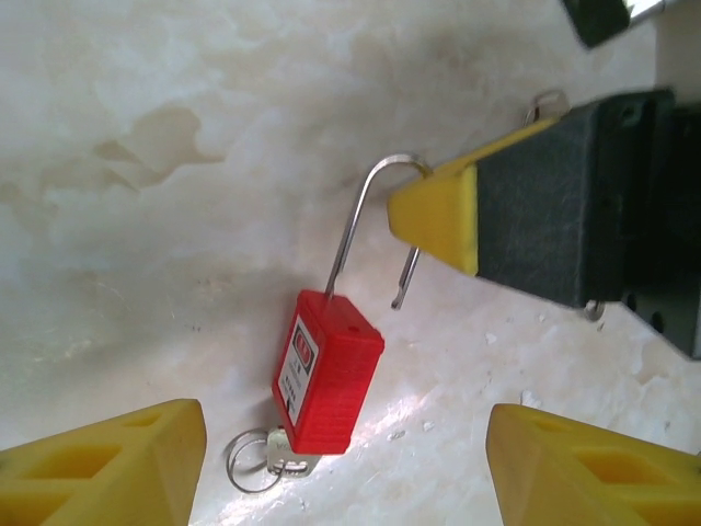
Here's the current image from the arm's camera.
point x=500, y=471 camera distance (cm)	8.9
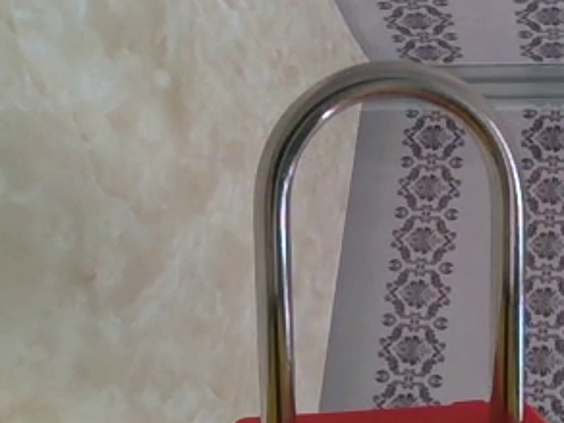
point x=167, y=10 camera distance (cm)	46.8
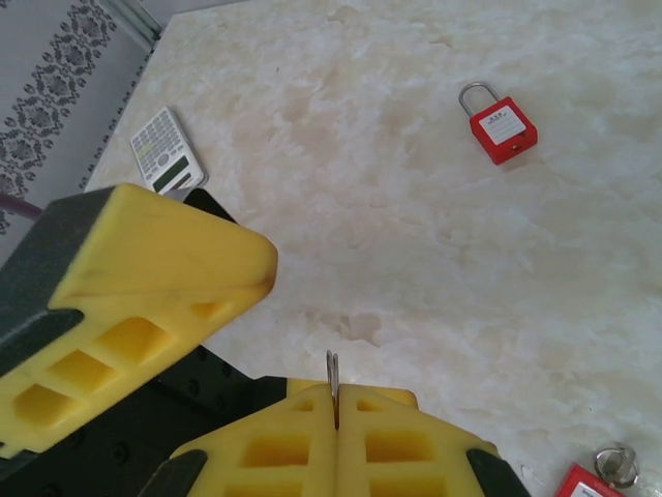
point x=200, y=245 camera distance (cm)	8.1
